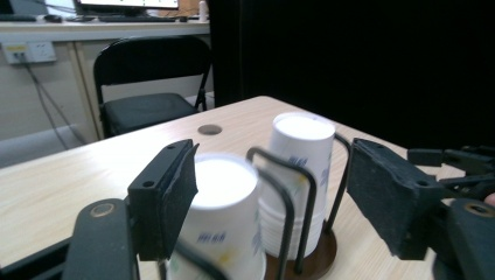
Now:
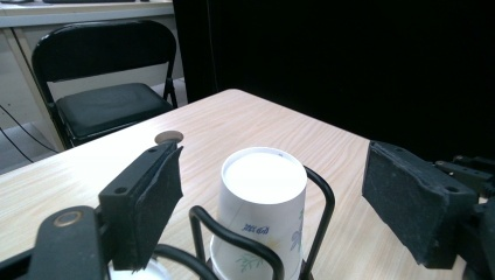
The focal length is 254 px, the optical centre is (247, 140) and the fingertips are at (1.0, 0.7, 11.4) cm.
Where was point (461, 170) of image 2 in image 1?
[467, 156]
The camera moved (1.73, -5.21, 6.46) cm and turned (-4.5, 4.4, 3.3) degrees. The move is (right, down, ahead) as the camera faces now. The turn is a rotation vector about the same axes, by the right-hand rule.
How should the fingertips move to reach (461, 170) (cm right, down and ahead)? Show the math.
In image 1: (467, 156)
Lens distortion: small
With the camera's turn undone = (467, 156) rotated by (4.5, -4.4, -3.3) degrees = (435, 124)
Disparity in y = 124 - 170 = -46 px
Pixels from centre = 124 - 140 = -16 px
Depth = (focal length * move down - pixels from centre * move ahead) / disparity = (254 * (-5.21) - (-16) * 6.46) / (-46) = (-1323.34 - (-103.36)) / (-46) = -1219.98 / (-46) = 26.5 cm
Right of the camera: about 22.6 cm
Down from the camera: about 3.2 cm
Offset = (right, down, depth) - fingertips = (22.6, 3.2, 26.5) - (1.0, 0.7, 11.4) = (21.6, 2.5, 15.1) cm
Between the fingers? no
